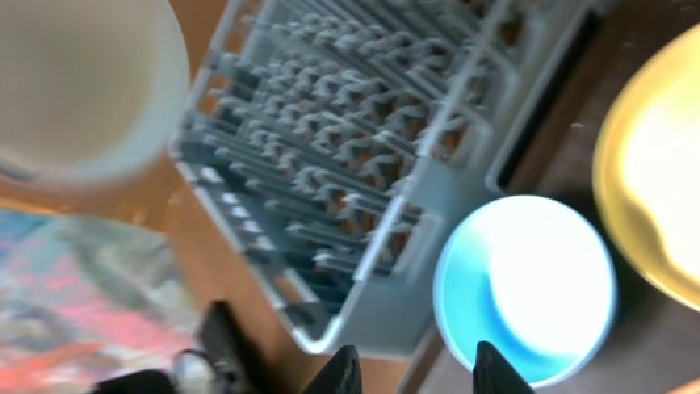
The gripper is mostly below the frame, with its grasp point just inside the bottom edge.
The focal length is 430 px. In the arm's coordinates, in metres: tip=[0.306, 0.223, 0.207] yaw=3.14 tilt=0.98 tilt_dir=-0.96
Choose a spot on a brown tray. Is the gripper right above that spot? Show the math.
Brown tray: pixel (670, 344)
Spot straight below the gripper: (647, 371)
Error right in the image ≈ 0.015 m
Error up in the image ≈ 0.015 m
Image right, in the arm's axes = (cos(yaw), sin(yaw)) = (cos(3.14), sin(3.14)) = (-1.000, 0.002)
Image up, in the arm's axes = (-sin(yaw), cos(yaw)) = (-0.002, -1.000)
Move = error right × image right + error up × image up = 0.015 × (-1.000, 0.002) + 0.015 × (-0.002, -1.000) = (-0.015, -0.015) m
Goal = tip + move = (0.306, 0.223) + (-0.015, -0.015) = (0.291, 0.208) m
Distance to move = √((-0.015)² + (-0.015)²) = 0.021 m
Lined up (within 0.02 m)? 0.021 ≥ 0.02, so no
